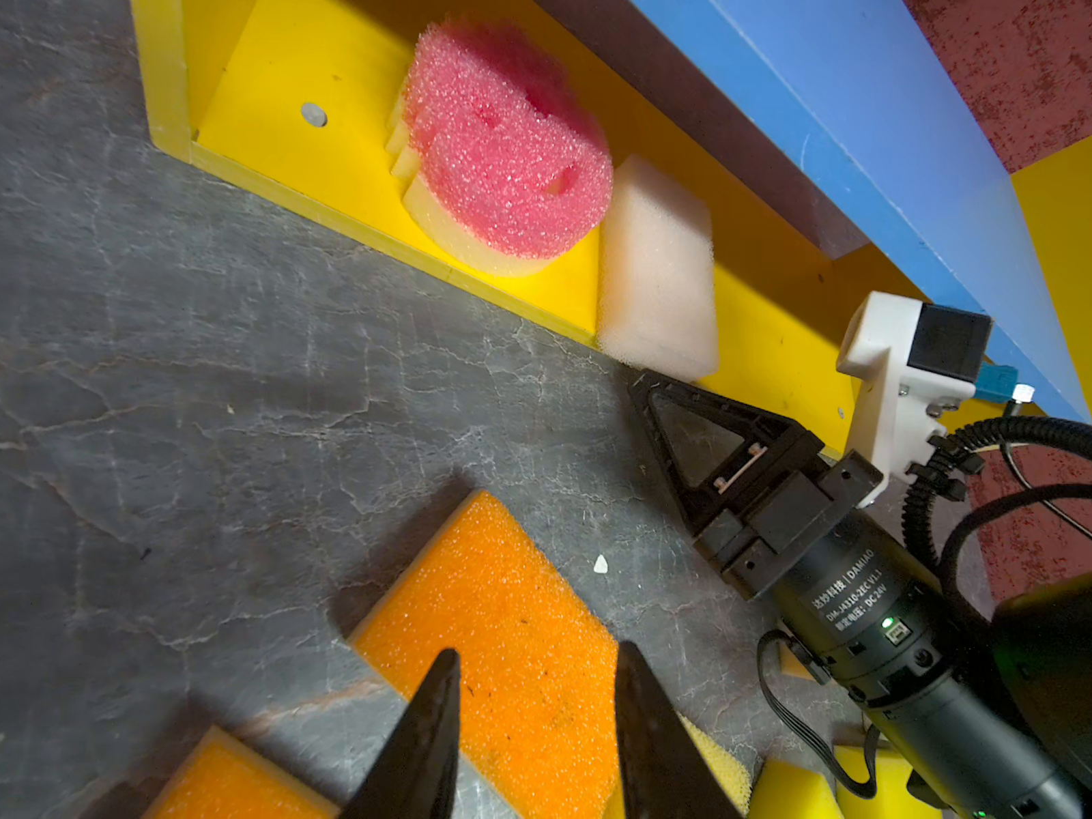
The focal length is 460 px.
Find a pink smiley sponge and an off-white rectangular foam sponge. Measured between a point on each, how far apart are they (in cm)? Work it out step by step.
Pink smiley sponge: at (504, 160), depth ≈ 18.9 cm
Off-white rectangular foam sponge: at (659, 291), depth ≈ 24.7 cm
Gap in the image plane ≈ 8.7 cm
Depth gap = 24.7 − 18.9 = 5.8 cm
Distance = √(gap in the image plane² + depth gap²) = √(8.7² + 5.8²) = 10.5 cm
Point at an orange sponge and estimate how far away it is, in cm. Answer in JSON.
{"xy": [482, 595], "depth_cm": 17.1}
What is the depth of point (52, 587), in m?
0.125
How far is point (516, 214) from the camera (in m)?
0.187
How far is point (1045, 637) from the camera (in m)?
0.138
